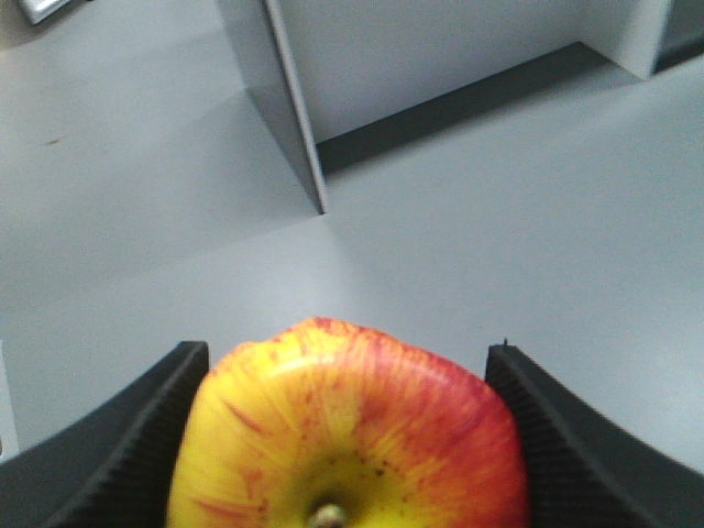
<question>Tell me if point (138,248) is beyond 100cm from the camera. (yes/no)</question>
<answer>Yes.</answer>
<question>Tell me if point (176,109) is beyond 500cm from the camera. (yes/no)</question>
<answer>No.</answer>
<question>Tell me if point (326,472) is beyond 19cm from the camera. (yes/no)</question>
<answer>No.</answer>
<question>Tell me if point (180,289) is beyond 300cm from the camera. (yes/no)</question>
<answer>No.</answer>
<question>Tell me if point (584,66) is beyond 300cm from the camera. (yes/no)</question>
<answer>No.</answer>
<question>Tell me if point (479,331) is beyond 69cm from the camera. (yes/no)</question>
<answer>Yes.</answer>
